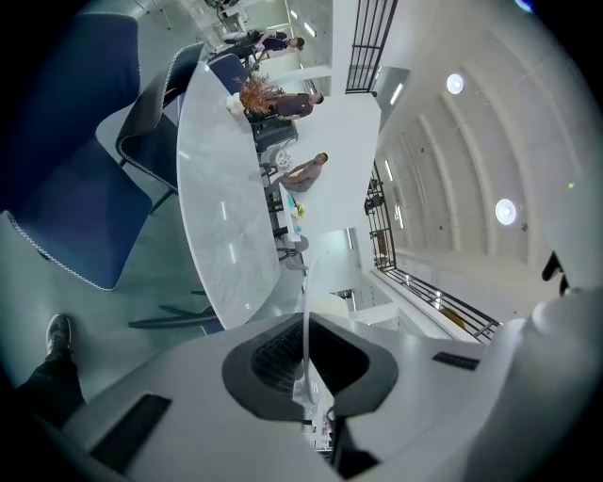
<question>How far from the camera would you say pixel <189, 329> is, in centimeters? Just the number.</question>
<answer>78.1</answer>
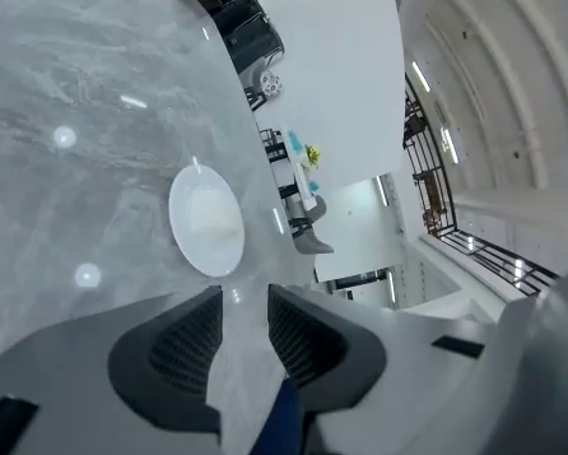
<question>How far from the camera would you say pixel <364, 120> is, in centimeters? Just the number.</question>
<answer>267.3</answer>
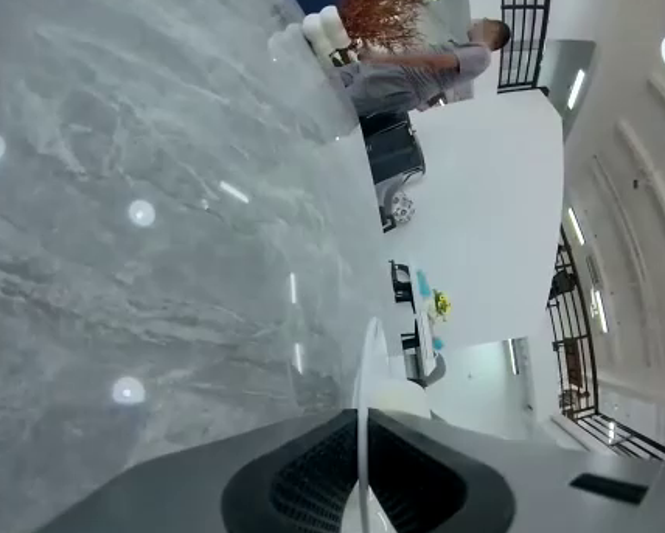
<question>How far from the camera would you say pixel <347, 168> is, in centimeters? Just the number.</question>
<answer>43.7</answer>
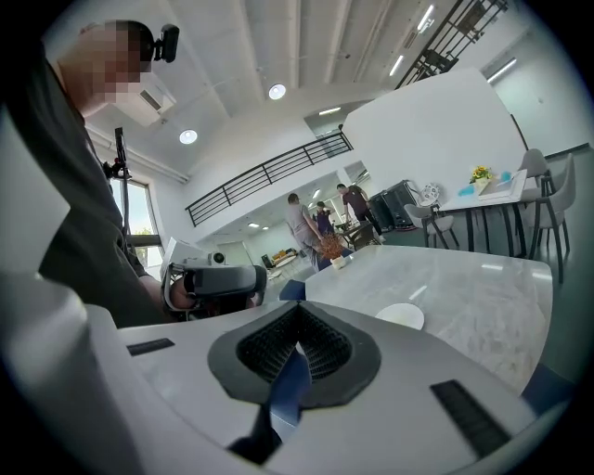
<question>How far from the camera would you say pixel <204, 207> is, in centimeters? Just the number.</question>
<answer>411.7</answer>
